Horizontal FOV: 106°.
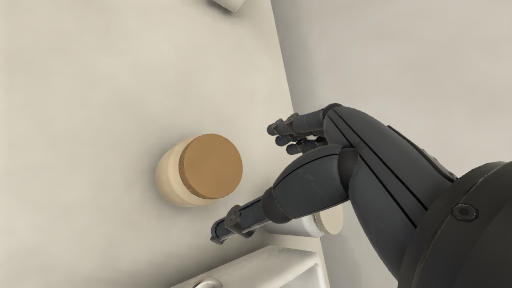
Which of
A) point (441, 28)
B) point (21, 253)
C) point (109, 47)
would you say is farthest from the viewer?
point (441, 28)

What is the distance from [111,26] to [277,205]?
0.350m

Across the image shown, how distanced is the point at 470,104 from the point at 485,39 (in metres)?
0.114

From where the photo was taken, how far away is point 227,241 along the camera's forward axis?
0.306 meters

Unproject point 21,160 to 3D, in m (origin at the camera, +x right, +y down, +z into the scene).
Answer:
(-0.230, 0.016, 0.191)

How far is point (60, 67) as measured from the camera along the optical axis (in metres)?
0.230

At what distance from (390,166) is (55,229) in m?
0.286

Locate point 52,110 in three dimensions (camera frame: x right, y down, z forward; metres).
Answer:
(-0.225, -0.037, 0.216)

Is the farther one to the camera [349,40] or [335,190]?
[349,40]

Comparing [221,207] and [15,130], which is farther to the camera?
[221,207]

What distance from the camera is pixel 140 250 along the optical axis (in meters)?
0.232

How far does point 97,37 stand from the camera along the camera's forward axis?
0.868ft

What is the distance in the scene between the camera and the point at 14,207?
181 mm

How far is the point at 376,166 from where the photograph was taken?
0.064 meters

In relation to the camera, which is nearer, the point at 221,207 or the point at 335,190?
the point at 335,190

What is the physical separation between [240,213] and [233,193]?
0.773ft

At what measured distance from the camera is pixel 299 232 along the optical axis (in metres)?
0.293

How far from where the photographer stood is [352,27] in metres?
0.522

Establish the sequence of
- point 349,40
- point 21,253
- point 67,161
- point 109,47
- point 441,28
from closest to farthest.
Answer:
1. point 21,253
2. point 67,161
3. point 109,47
4. point 441,28
5. point 349,40

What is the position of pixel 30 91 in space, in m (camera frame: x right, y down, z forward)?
(-0.241, -0.056, 0.208)

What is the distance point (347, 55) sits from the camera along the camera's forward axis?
0.529 meters

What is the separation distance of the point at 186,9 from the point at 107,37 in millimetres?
172

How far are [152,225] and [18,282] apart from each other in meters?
0.110
